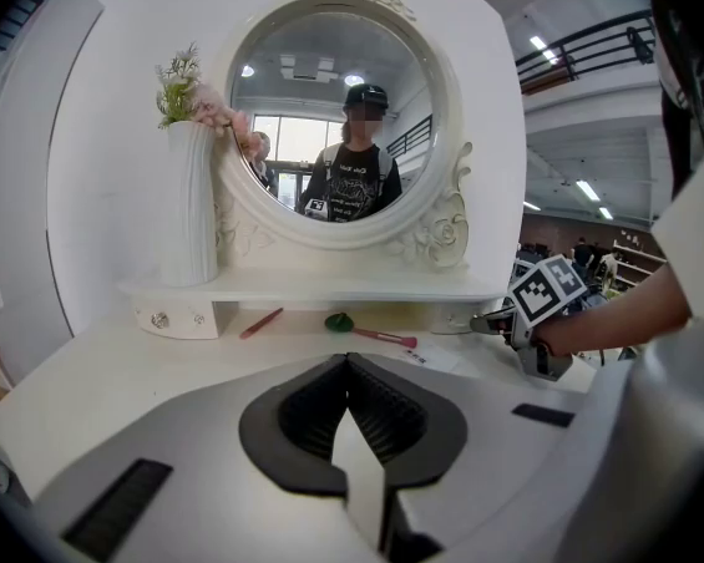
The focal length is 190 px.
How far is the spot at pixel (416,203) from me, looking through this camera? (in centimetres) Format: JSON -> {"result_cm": 35.1}
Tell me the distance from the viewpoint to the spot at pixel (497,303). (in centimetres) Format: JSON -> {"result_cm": 36.7}
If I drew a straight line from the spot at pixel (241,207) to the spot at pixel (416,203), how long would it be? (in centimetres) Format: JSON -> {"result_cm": 34.0}
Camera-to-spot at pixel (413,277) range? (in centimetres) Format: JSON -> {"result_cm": 39.6}
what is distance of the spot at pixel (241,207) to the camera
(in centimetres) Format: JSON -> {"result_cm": 29.5}
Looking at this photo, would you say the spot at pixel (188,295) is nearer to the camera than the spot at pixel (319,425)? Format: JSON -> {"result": false}
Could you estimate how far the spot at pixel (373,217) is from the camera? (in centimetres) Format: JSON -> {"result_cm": 35.1}
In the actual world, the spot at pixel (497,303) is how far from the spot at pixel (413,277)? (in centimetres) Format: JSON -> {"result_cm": 20.9}
